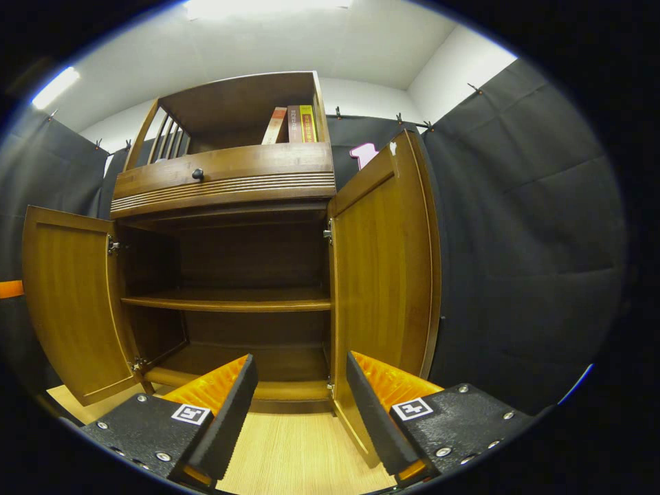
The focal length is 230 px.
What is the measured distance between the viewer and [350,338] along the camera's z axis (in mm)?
343

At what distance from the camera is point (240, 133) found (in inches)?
32.96

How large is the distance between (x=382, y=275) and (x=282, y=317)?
2.093ft

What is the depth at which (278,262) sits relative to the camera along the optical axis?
2.548 feet

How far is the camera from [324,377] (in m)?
0.530

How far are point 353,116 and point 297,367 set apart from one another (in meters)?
1.473

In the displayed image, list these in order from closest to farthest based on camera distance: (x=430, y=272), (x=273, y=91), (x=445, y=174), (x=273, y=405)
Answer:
(x=430, y=272), (x=273, y=405), (x=273, y=91), (x=445, y=174)

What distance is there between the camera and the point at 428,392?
0.081m

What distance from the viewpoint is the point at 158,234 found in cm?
58.2

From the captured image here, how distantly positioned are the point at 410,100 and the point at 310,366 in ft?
9.365

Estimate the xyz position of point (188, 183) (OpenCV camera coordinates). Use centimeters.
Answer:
(-30.0, -16.2, 38.9)

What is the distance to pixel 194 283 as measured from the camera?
72.6 cm

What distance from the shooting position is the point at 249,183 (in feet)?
1.345

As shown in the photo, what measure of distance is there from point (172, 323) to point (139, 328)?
0.218 meters

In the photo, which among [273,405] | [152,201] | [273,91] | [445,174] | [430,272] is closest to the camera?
[430,272]

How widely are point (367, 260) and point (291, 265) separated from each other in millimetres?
538

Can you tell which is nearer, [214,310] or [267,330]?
[214,310]

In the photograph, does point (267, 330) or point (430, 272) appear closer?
point (430, 272)

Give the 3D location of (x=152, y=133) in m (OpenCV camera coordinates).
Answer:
(-1.179, -0.936, 0.956)

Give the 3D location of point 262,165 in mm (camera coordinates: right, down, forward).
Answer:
(-135, -199, 421)

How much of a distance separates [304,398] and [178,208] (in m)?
0.584

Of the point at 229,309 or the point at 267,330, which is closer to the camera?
the point at 229,309

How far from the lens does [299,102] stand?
0.708m
